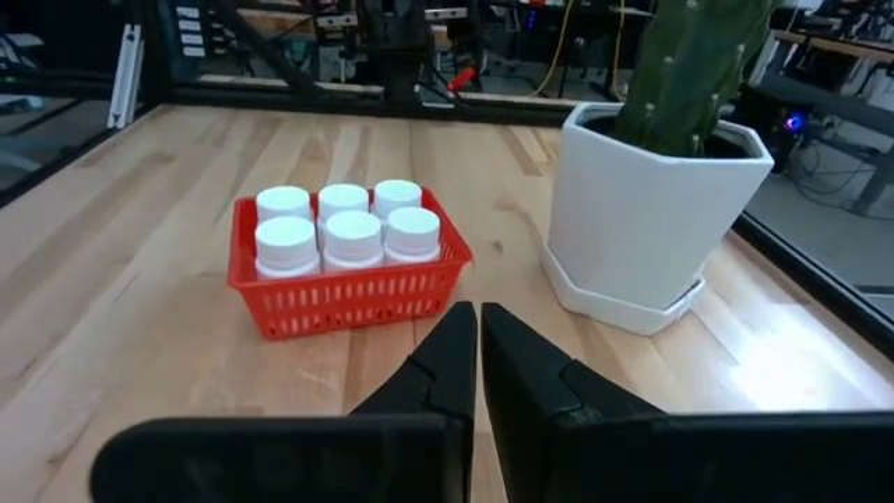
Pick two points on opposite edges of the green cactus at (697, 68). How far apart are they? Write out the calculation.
Actual size ≈ 6.3 cm
Opposite edges: (643, 46), (738, 85)
Size in the image = √((738 - 643)² + (85 - 46)²) = 103 px
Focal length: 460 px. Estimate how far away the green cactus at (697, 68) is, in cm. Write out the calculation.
Depth = focal length · actual size / size in the image = 460 · 6.3 / 103 = 28.1 cm
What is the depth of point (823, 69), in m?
3.182
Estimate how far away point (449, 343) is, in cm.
8.2
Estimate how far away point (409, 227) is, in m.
0.302
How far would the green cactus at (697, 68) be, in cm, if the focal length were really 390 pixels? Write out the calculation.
Depth = focal length · actual size / size in the image = 390 · 6.3 / 103 = 23.9 cm
